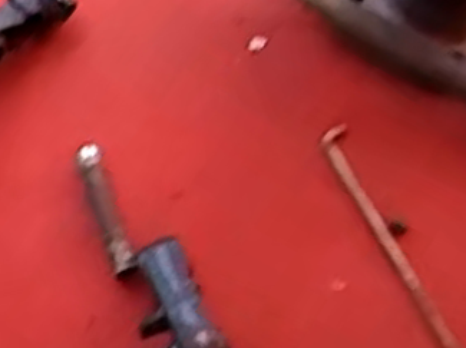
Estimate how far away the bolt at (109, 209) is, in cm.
80.9
